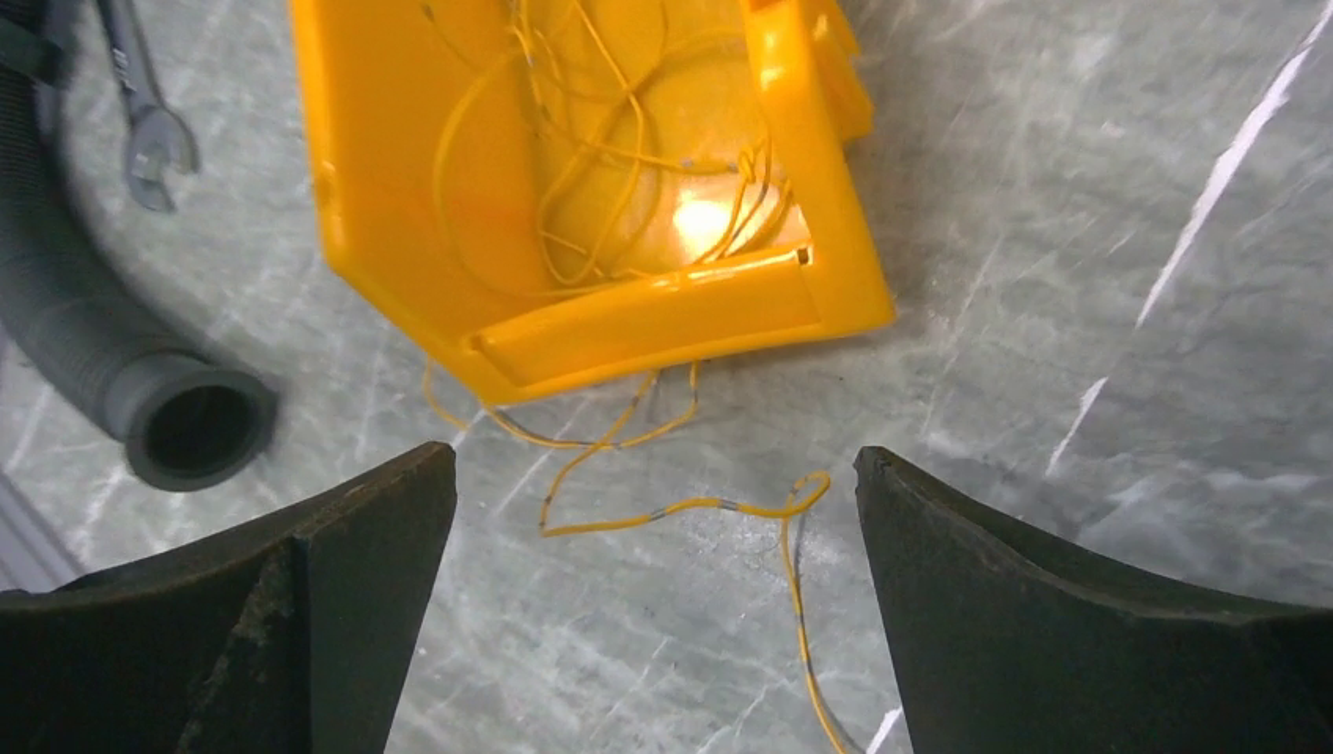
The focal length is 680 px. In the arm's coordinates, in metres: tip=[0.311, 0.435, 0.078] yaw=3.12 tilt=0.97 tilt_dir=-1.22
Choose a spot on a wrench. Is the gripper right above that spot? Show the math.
Wrench: pixel (159, 145)
Spot straight below the gripper: (752, 438)
Error right in the image ≈ -0.290 m
Error up in the image ≈ 0.127 m
Image right, in the arm's axes = (cos(yaw), sin(yaw)) = (cos(3.12), sin(3.12)) = (-1.000, 0.022)
Image up, in the arm's axes = (-sin(yaw), cos(yaw)) = (-0.022, -1.000)
Move = error right × image right + error up × image up = -0.290 × (-1.000, 0.022) + 0.127 × (-0.022, -1.000) = (0.287, -0.133) m
Target = tip + move = (0.311, 0.435) + (0.287, -0.133) = (0.598, 0.302) m
Length of the move = √(0.287² + (-0.133)²) = 0.316 m
Lined up (within 0.02 m)? 0.316 ≥ 0.02, so no
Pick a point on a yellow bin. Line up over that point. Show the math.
Yellow bin: pixel (594, 219)
Spot straight below the gripper: (752, 438)
Error right in the image ≈ -0.051 m
Error up in the image ≈ 0.069 m
Image right, in the arm's axes = (cos(yaw), sin(yaw)) = (cos(3.12), sin(3.12)) = (-1.000, 0.022)
Image up, in the arm's axes = (-sin(yaw), cos(yaw)) = (-0.022, -1.000)
Move = error right × image right + error up × image up = -0.051 × (-1.000, 0.022) + 0.069 × (-0.022, -1.000) = (0.049, -0.070) m
Target = tip + move = (0.311, 0.435) + (0.049, -0.070) = (0.360, 0.365) m
Length of the move = √(0.049² + (-0.070)²) = 0.085 m
Lined up to begin with (within 0.02 m)? 0.085 ≥ 0.02, so no
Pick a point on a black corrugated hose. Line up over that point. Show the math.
Black corrugated hose: pixel (183, 407)
Spot straight below the gripper: (752, 438)
Error right in the image ≈ -0.230 m
Error up in the image ≈ 0.005 m
Image right, in the arm's axes = (cos(yaw), sin(yaw)) = (cos(3.12), sin(3.12)) = (-1.000, 0.022)
Image up, in the arm's axes = (-sin(yaw), cos(yaw)) = (-0.022, -1.000)
Move = error right × image right + error up × image up = -0.230 × (-1.000, 0.022) + 0.005 × (-0.022, -1.000) = (0.230, -0.010) m
Target = tip + move = (0.311, 0.435) + (0.230, -0.010) = (0.541, 0.425) m
Length of the move = √(0.230² + (-0.010)²) = 0.230 m
Lined up to begin with (within 0.02 m)? 0.230 ≥ 0.02, so no
